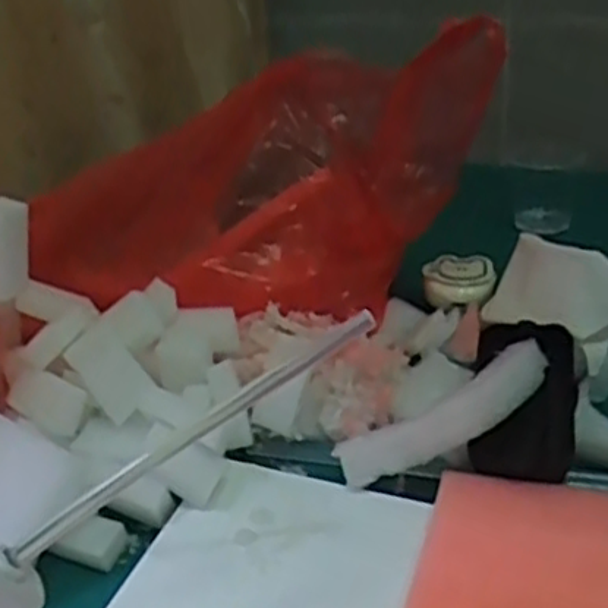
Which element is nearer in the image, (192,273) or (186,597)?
(186,597)

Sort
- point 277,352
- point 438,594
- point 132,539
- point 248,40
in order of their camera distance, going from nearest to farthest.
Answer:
1. point 438,594
2. point 132,539
3. point 277,352
4. point 248,40

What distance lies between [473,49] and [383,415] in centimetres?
21.3

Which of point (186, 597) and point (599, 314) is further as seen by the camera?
point (599, 314)

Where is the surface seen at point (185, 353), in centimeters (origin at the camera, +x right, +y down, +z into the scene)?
(-6.6, 2.8, 49.9)

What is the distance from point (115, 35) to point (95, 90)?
5.6 cm

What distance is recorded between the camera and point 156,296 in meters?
0.507

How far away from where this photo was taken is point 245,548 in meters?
0.428

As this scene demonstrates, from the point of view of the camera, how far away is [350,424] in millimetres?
492

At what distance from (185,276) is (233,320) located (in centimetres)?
5.0

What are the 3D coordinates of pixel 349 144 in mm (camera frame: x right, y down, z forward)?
(27, -97, 550)

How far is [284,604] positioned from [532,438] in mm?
156

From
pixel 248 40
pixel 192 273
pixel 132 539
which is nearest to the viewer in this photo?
pixel 132 539

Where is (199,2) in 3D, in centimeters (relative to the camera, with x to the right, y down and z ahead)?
(-10.2, -29.5, 87.9)

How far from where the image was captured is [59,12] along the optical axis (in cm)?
86.4

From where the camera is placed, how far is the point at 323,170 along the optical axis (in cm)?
55.1

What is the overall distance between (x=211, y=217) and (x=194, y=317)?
6.9cm

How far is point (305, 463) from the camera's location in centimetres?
48.9

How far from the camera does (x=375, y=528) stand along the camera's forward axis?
441mm

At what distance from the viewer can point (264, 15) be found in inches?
42.87

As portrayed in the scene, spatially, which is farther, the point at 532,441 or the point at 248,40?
the point at 248,40

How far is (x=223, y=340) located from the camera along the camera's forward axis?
1.692 feet

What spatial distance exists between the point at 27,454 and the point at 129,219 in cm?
17.6
